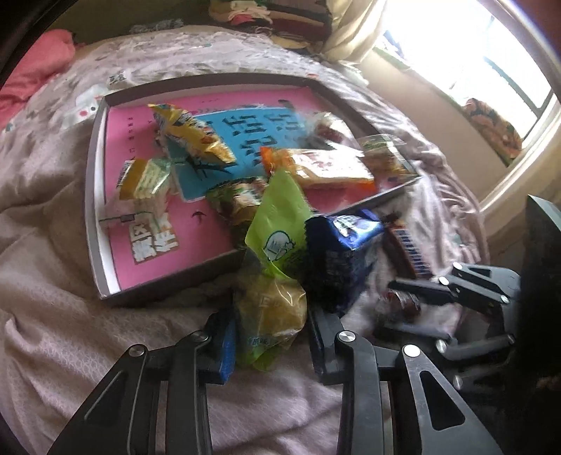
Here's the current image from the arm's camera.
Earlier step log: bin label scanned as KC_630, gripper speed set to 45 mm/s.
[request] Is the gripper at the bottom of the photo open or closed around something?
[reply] It is closed around a wrapped packet.
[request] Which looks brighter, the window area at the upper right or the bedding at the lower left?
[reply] The window area
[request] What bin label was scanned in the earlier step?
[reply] KC_630
[request] In terms of depth, which comes first from the camera: the yellow crumpled packet @ x=191, y=135 or the crinkly green packet @ x=277, y=280? Reply in plain English.
[reply] From the camera's viewpoint, the closer of the yellow crumpled packet @ x=191, y=135 and the crinkly green packet @ x=277, y=280 is the crinkly green packet.
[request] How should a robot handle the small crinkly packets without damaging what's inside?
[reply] Grip them gently, preferably by a sealed edge, so the contents aren't crushed.
